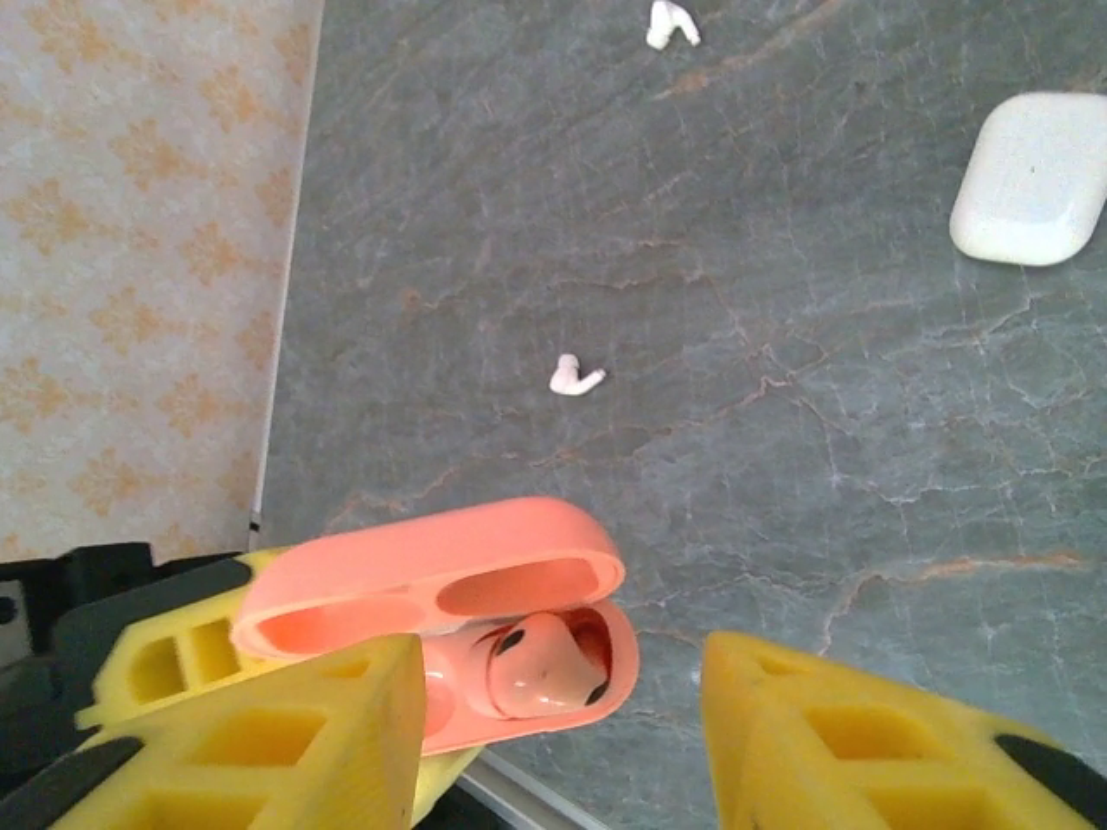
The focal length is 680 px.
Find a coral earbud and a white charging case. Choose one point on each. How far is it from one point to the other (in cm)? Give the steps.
Coral earbud: pixel (543, 673), depth ≈ 10.3 cm
White charging case: pixel (1031, 197), depth ≈ 23.6 cm
Offset in the image plane ≈ 20.5 cm
Depth offset = 23.6 - 10.3 = 13.3 cm
Distance = √(offset in the image plane² + depth offset²) = √(20.5² + 13.3²) = 24.4 cm
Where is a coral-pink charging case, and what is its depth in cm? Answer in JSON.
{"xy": [452, 578], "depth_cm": 9.8}
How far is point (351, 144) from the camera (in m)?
0.542
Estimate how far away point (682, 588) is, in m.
0.335
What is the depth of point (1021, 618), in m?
0.247
